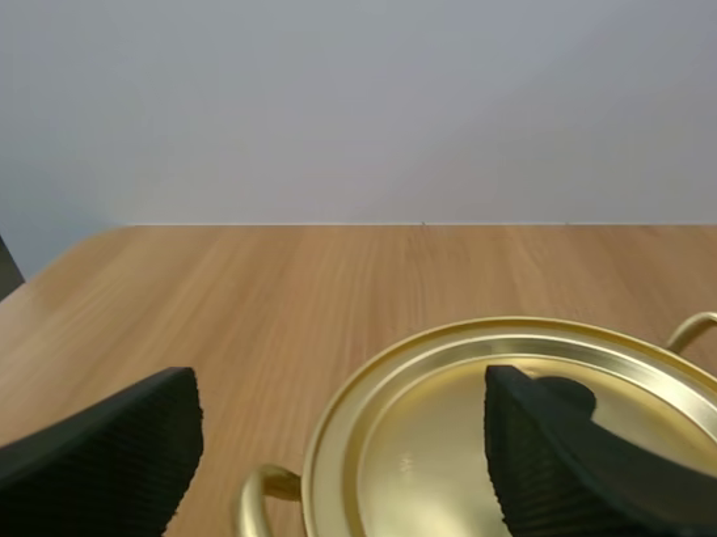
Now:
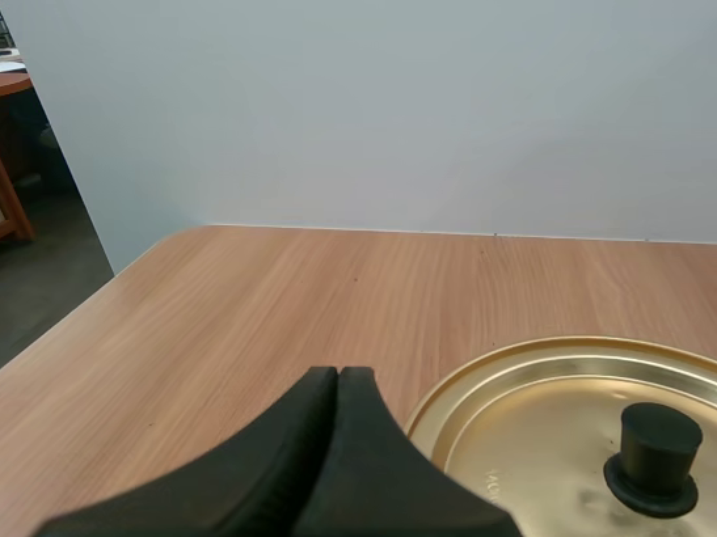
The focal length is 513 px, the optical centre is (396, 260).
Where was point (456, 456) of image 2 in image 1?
[375, 441]
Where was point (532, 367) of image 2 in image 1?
[449, 350]
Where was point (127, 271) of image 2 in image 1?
[38, 278]
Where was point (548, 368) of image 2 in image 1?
[464, 350]
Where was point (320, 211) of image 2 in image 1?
[245, 207]
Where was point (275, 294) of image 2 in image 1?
[200, 293]
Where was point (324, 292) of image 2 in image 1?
[250, 289]
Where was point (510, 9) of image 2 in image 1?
out of view
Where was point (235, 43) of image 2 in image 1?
[143, 34]
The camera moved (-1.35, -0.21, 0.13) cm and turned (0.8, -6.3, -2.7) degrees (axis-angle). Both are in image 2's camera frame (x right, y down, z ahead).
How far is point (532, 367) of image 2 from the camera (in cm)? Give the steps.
Same point in image 1: (449, 350)
Lens distortion: small
With the camera's turn undone = (449, 350) rotated by (-0.8, 6.3, 2.7) degrees = (502, 363)
Shift in x = 502 − 532 = -30 px
Pixels from centre = 502 − 396 = 106 px
Depth = (focal length × move right − pixels from centre × move ahead) ÷ shift = (513 × (-1.35) − 106 × 0.13) ÷ (-30) = (-692.55 − 13.78) ÷ (-30) = -706.33 ÷ (-30) = 23.5 cm
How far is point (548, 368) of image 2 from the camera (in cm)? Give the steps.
Same point in image 1: (464, 350)
Lens distortion: small
With the camera's turn undone = (464, 350) rotated by (-0.8, 6.3, 2.7) degrees = (518, 364)
Shift in x = 518 − 548 = -30 px
Pixels from centre = 518 − 396 = 122 px
Depth = (focal length × move right − pixels from centre × move ahead) ÷ shift = (513 × (-1.35) − 122 × 0.13) ÷ (-30) = (-692.55 − 15.86) ÷ (-30) = -708.41 ÷ (-30) = 23.6 cm
